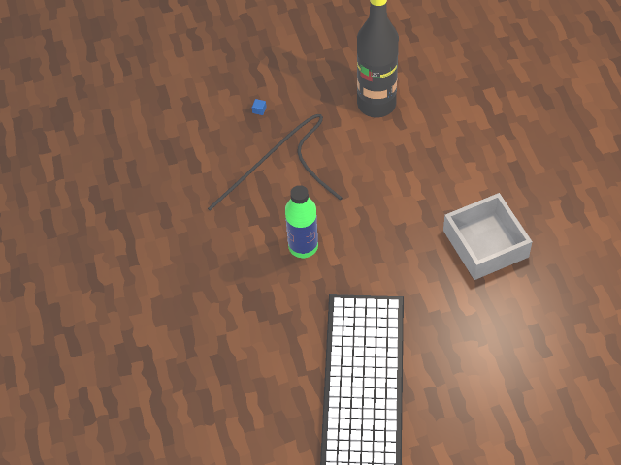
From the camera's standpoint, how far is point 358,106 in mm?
2348

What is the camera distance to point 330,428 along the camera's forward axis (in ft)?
6.470

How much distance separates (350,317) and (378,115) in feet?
1.483

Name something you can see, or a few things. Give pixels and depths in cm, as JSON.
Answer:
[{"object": "bottle", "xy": [301, 223], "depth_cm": 207.4}]

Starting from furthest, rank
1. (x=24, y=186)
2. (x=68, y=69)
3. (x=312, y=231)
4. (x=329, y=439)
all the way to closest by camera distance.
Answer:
(x=68, y=69) → (x=24, y=186) → (x=312, y=231) → (x=329, y=439)

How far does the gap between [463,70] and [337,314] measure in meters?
0.614

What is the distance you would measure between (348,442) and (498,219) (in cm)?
51.8

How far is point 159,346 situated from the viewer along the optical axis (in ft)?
6.830

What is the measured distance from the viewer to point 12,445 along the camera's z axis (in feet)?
6.532

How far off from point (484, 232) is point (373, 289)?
23.3 centimetres

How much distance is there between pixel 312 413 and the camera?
2003 millimetres

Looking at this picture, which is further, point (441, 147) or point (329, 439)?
point (441, 147)

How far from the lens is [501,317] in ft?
6.855

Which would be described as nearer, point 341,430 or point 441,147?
point 341,430

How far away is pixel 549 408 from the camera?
1.993 metres

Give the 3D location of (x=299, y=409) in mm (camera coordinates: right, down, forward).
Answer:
(-19, 294, 2008)

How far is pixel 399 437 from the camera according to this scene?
77.14 inches

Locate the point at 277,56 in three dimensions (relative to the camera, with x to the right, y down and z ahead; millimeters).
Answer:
(-67, -354, 2432)
